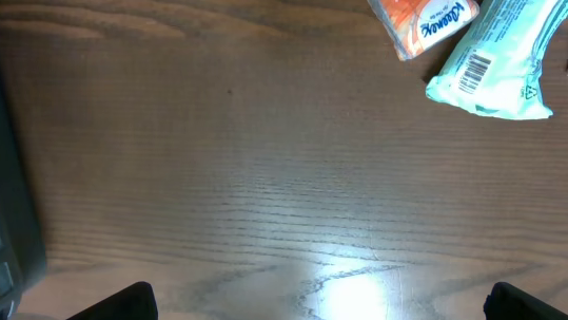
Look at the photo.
- Tell me whether the jaws would still fall short of the orange packet @ (x=422, y=16) once pushed 11 centimetres along their axis. (Y/N)
- Y.
- the 3d offset from hand to the barcode @ (x=477, y=63) in hand frame
Round it.
- To get to the barcode @ (x=477, y=63): 10 centimetres right, 4 centimetres up and 16 centimetres forward.
- Should the TCP slide left or right to align with the orange packet @ (x=422, y=16)?
- Should be right.
- Tell me whether the hand should shift up or down, as the wrist camera sees it, to point at the orange packet @ (x=422, y=16).
- Up, in the image.
